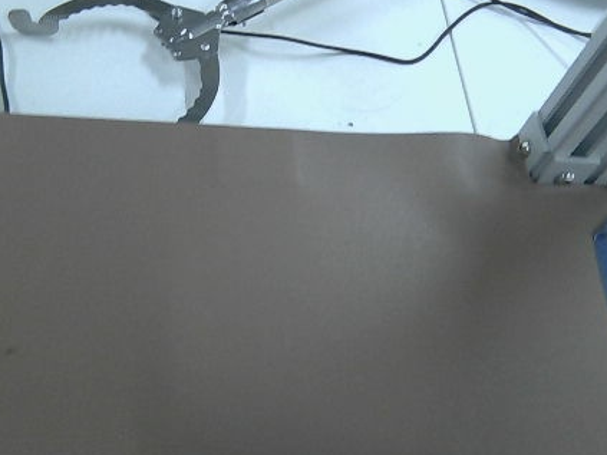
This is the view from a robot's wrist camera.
What is the distance between the spot at (x=13, y=198) and the spot at (x=293, y=197), measured point to point?
A. 243 millimetres
B. 128 millimetres
C. 462 millimetres
Answer:
B. 128 millimetres
Can you tell how far the spot at (x=329, y=267) is from the camera?
A. 685 millimetres
B. 313 millimetres
Answer:
B. 313 millimetres
Tell me how far into the scene the spot at (x=495, y=33) sits, measured from the camera.
A. 300 millimetres
B. 2143 millimetres
C. 1113 millimetres
D. 578 millimetres
Answer:
D. 578 millimetres
what's the real distance the spot at (x=560, y=172) to the spot at (x=329, y=267)
A. 232 millimetres
B. 137 millimetres
Answer:
B. 137 millimetres
